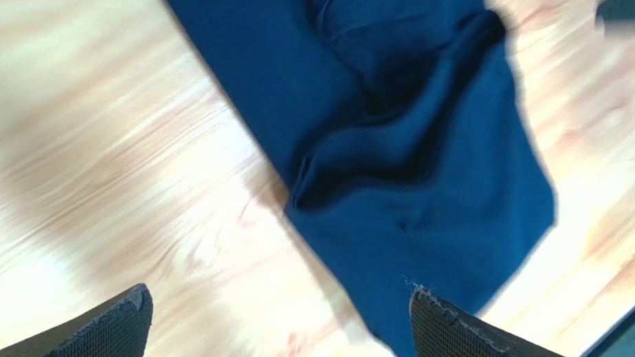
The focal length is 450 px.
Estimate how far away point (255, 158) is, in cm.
26.0
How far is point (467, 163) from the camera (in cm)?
30.0
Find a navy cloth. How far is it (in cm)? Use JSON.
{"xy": [362, 70], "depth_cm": 26.4}
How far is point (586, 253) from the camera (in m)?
0.42
